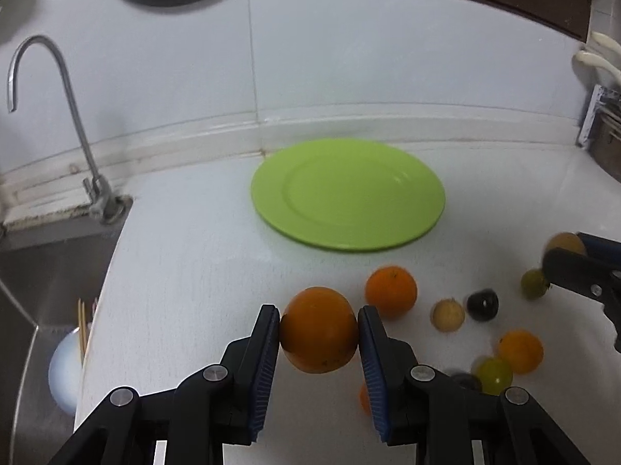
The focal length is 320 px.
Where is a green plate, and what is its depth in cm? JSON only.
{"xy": [331, 194], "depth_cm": 35.8}
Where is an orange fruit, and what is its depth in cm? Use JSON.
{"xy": [317, 329], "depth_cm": 10.6}
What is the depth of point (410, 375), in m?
0.073
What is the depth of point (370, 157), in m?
0.409
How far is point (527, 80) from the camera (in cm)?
44.5
